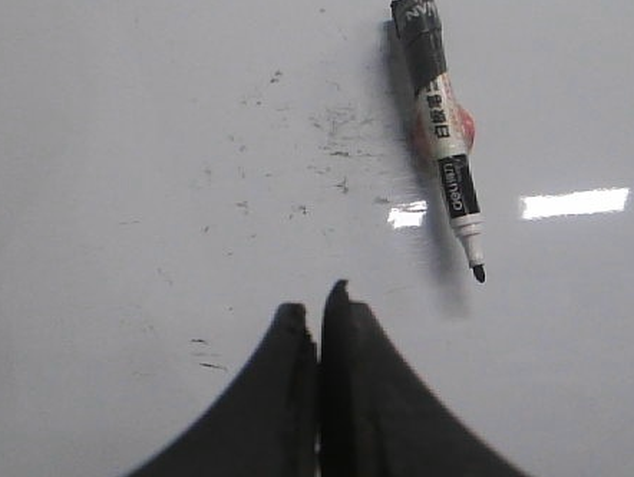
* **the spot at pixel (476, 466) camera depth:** 7.0 cm.
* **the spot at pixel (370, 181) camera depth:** 34.8 cm.
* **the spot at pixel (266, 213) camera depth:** 35.1 cm.
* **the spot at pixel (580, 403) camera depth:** 33.6 cm.
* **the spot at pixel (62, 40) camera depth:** 36.0 cm.
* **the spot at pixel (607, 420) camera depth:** 33.5 cm.
